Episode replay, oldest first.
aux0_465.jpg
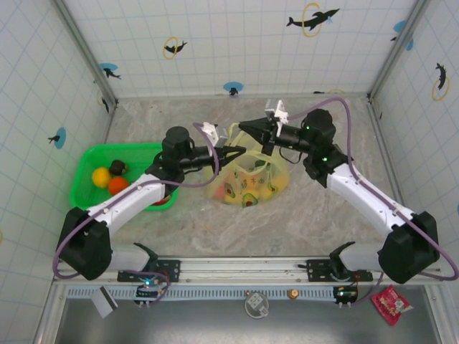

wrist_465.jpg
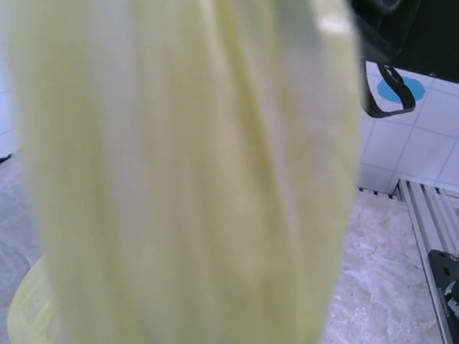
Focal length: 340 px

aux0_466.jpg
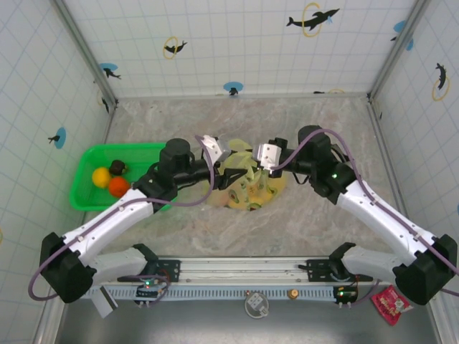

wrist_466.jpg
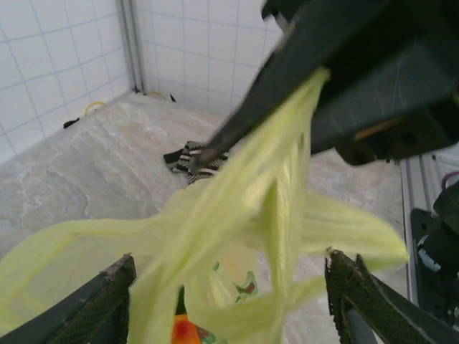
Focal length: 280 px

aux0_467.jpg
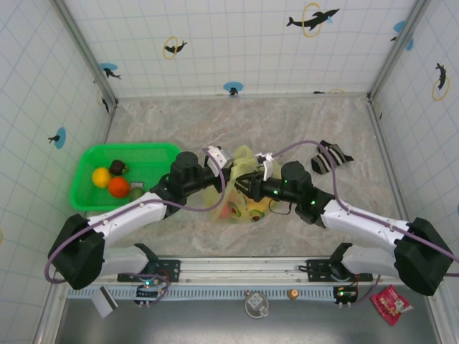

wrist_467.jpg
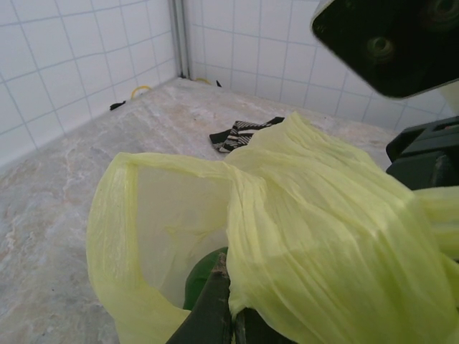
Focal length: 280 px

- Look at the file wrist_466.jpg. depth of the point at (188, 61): 0.75m
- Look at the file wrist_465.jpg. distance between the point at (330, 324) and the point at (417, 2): 0.40m
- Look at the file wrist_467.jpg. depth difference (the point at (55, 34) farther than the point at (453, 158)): 0.42m
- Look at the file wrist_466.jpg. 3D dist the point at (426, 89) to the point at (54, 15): 0.70m
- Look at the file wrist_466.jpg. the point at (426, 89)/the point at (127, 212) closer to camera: the point at (426, 89)
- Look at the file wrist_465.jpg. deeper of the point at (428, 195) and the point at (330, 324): the point at (428, 195)
